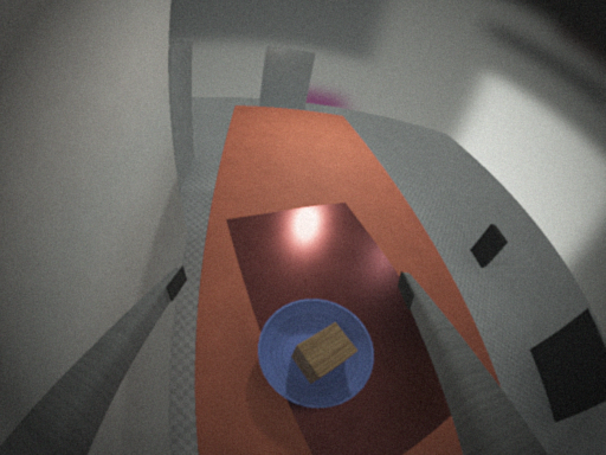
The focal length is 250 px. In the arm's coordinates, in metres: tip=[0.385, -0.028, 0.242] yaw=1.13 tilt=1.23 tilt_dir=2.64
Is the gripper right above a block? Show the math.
Block: pixel (323, 352)
Going straight down, the gripper lands at: (266, 376)
Error right in the image ≈ 0.069 m
Error up in the image ≈ 0.032 m
Image right, in the arm's axes = (cos(yaw), sin(yaw)) = (cos(1.13), sin(1.13)) = (0.427, 0.904)
Image up, in the arm's axes = (-sin(yaw), cos(yaw)) = (-0.904, 0.427)
Move = error right × image right + error up × image up = 0.069 × (0.427, 0.904) + 0.032 × (-0.904, 0.427) = (0.001, 0.076) m
New position = tip + move = (0.385, -0.028) + (0.001, 0.076) = (0.386, 0.048) m
Distance to move = √(0.001² + 0.076²) = 0.076 m
Lined up (within 0.02 m)? 0.076 ≥ 0.02, so no
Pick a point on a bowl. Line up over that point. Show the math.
Bowl: pixel (298, 328)
Going straight down, the gripper lands at: (266, 376)
Error right in the image ≈ 0.043 m
Error up in the image ≈ 0.087 m
Image right, in the arm's axes = (cos(yaw), sin(yaw)) = (cos(1.13), sin(1.13)) = (0.427, 0.904)
Image up, in the arm's axes = (-sin(yaw), cos(yaw)) = (-0.904, 0.427)
Move = error right × image right + error up × image up = 0.043 × (0.427, 0.904) + 0.087 × (-0.904, 0.427) = (-0.060, 0.076) m
New position = tip + move = (0.385, -0.028) + (-0.060, 0.076) = (0.325, 0.048) m
Distance to move = √((-0.060)² + 0.076²) = 0.097 m
Lined up before moving (within 0.02 m)? 0.097 ≥ 0.02, so no
